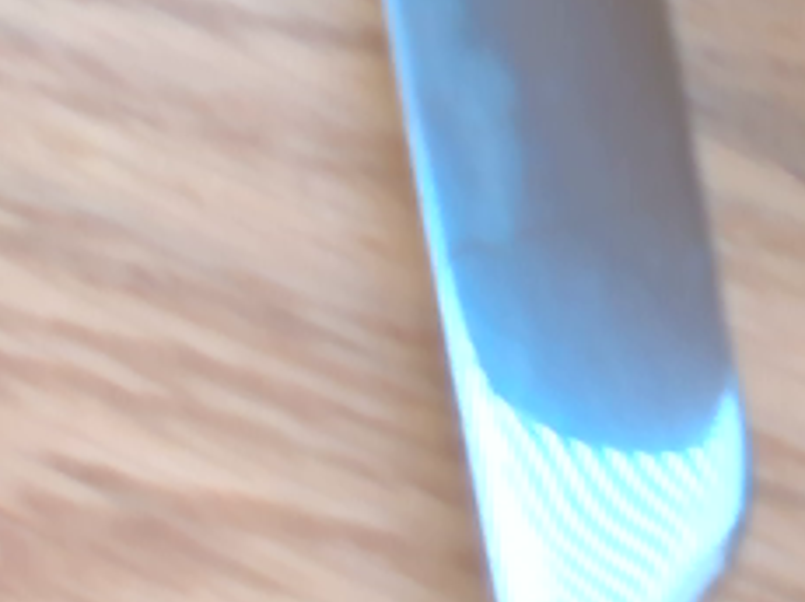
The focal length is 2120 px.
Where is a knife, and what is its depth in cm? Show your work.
Pixel: (537, 75)
Endpoints: (485, 530), (744, 489)
Size in pixels = sqrt((744 - 485)^2 + (530 - 489)^2) = 262 px
Physical size: about 1.8 cm
Distance = focal length * physical size / size in pixels = 2120 * 1.8 / 262 = 14.6 cm
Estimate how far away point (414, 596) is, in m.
0.144
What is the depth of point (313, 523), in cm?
14.4
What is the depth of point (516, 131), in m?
0.141
